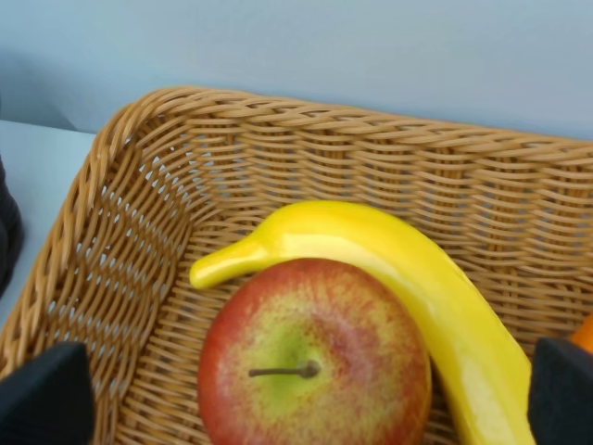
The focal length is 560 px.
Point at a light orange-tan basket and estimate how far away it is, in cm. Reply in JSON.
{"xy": [190, 166], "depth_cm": 26.3}
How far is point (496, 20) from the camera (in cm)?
21.5
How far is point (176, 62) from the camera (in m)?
0.267
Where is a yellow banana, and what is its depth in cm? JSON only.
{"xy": [485, 370], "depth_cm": 19.0}
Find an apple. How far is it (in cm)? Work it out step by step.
Position in the image: (313, 357)
Opposite edges: (202, 351), (426, 351)
Span in the image = 426 - 202 = 224 px
Actual span ≈ 7.1 cm
Depth = focal length · actual span / span in the image = 560 · 7.1 / 224 = 17.8 cm
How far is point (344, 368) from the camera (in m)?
0.168
